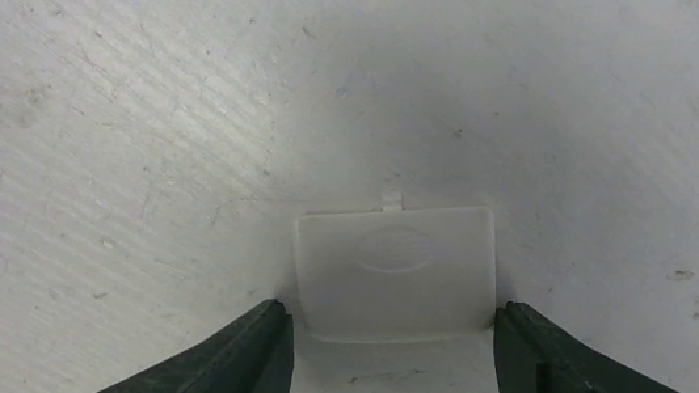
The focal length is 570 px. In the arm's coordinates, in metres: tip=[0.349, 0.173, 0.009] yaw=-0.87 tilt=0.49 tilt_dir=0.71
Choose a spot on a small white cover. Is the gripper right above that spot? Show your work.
Small white cover: at (394, 265)
Spot straight below the gripper: (392, 311)
Offset right in the picture ≈ 0.001 m
Offset up in the picture ≈ 0.014 m
Picture right, in the arm's axes = (cos(yaw), sin(yaw)) = (cos(-0.87), sin(-0.87)) = (0.645, -0.764)
Picture up, in the arm's axes = (-sin(yaw), cos(yaw)) = (0.764, 0.645)
Move = offset right · picture right + offset up · picture up = 0.001 · (0.645, -0.764) + 0.014 · (0.764, 0.645) = (0.011, 0.008) m
Target = tip + move = (0.349, 0.173) + (0.011, 0.008) = (0.360, 0.181) m
Length of the move = √(0.011² + 0.008²) = 0.014 m
Lined up (within 0.02 m)? 0.014 < 0.02, so yes
